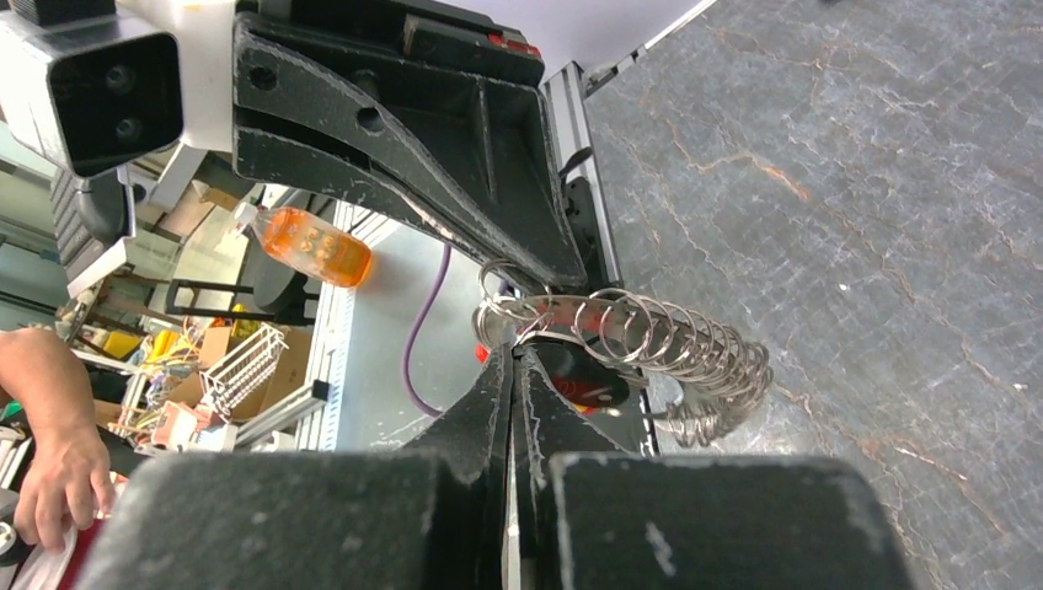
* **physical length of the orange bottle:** 8 inches.
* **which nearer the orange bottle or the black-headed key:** The black-headed key.
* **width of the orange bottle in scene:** 3 inches.
